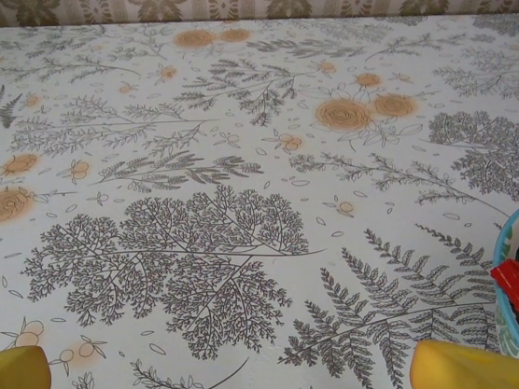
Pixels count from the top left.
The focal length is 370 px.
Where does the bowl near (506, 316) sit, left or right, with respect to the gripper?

The answer is right.

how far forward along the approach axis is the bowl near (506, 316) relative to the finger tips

Roughly 1.0 in ahead of the tips.

